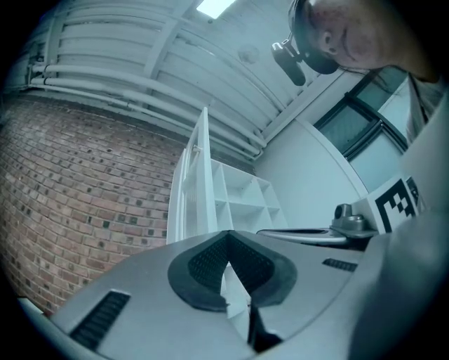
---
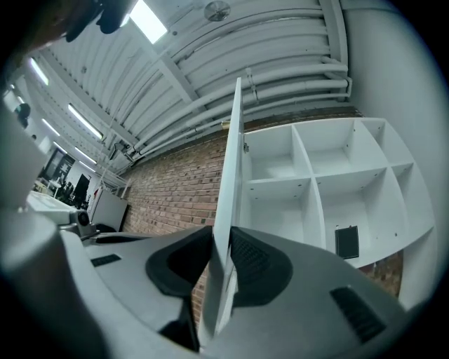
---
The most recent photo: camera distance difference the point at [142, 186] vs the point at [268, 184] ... 116 cm
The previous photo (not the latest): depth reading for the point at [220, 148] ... 149 cm
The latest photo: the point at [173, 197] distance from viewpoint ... 104 cm
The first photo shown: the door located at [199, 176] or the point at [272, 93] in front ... the door located at [199, 176]
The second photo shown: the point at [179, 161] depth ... 135 cm
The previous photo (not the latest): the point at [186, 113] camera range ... 96 cm
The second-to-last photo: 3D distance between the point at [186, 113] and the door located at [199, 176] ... 105 cm
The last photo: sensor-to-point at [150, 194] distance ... 130 cm
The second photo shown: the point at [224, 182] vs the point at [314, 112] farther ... the point at [314, 112]
